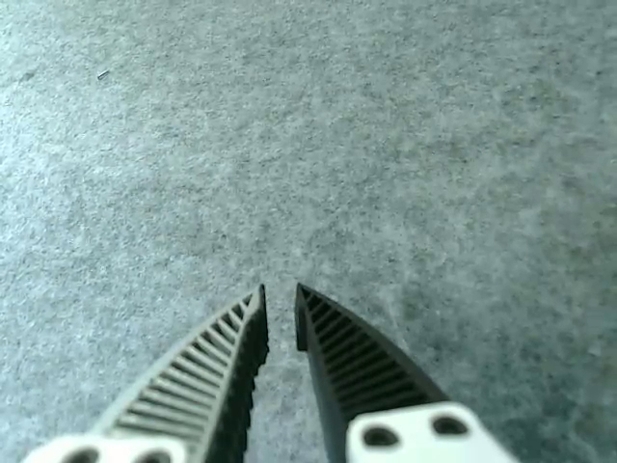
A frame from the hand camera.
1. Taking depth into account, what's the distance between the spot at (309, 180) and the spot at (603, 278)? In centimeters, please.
12.0 centimeters
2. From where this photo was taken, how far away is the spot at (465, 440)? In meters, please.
0.068 meters
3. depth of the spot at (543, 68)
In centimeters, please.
19.7 centimeters
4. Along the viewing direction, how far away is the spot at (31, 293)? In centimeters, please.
20.5 centimeters
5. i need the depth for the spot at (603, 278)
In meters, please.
0.153 meters
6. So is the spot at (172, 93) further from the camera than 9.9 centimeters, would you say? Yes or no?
yes
